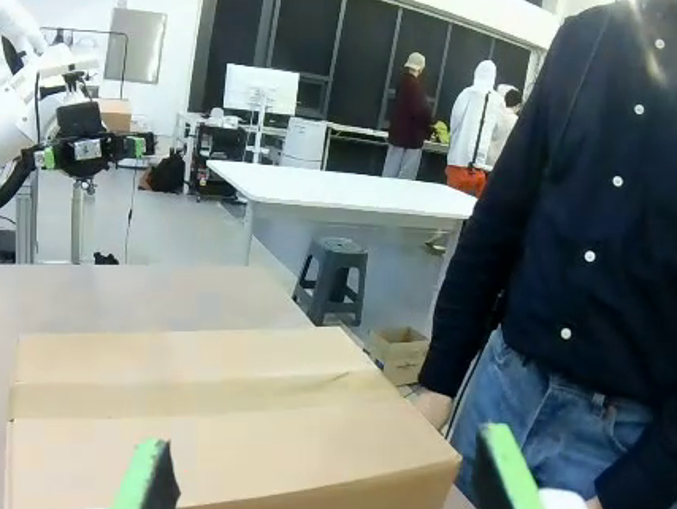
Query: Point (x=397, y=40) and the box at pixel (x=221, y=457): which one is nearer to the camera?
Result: the box at pixel (x=221, y=457)
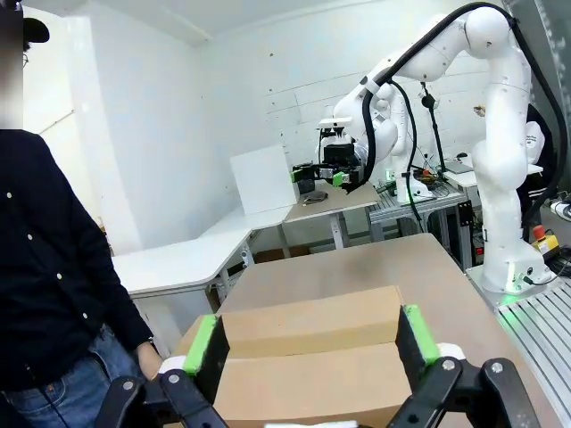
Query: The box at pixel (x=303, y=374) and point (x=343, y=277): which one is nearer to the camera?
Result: the box at pixel (x=303, y=374)
